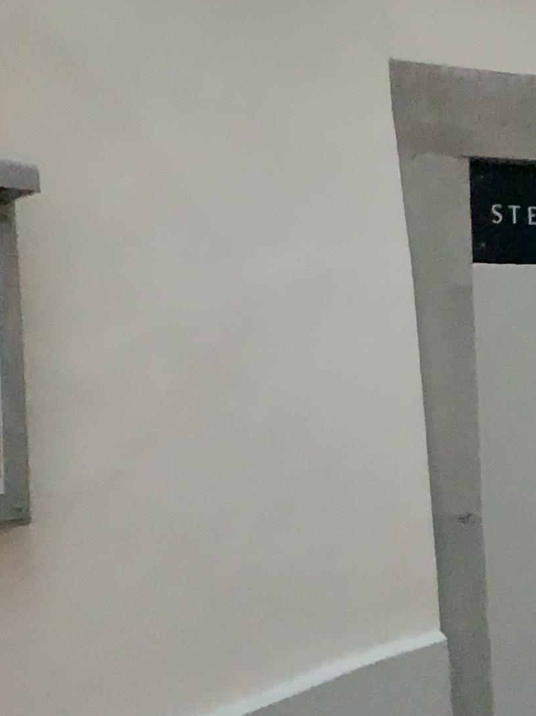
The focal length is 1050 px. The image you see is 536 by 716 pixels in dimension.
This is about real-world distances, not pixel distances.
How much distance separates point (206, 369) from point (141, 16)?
2.29ft

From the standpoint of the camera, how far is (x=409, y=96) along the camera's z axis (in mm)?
2739

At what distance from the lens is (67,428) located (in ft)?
5.96

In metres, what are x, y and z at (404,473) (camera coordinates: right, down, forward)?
(0.34, 0.28, 2.57)

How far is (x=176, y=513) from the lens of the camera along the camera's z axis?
200 cm

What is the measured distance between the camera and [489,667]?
9.14 ft

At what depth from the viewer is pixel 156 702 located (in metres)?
1.93

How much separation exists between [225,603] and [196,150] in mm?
913

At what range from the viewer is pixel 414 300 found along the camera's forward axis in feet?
8.81

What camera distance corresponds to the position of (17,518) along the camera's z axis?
168 centimetres

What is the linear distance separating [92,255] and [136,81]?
38 centimetres

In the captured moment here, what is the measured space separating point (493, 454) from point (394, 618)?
22.8 inches

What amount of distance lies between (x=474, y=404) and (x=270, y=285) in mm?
799

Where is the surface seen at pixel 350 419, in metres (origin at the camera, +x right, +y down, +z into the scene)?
(0.19, 0.14, 2.45)

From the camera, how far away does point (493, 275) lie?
9.36ft

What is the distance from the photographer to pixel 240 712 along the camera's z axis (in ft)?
6.76

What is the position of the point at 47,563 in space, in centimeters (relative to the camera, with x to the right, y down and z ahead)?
(-37, 34, 176)
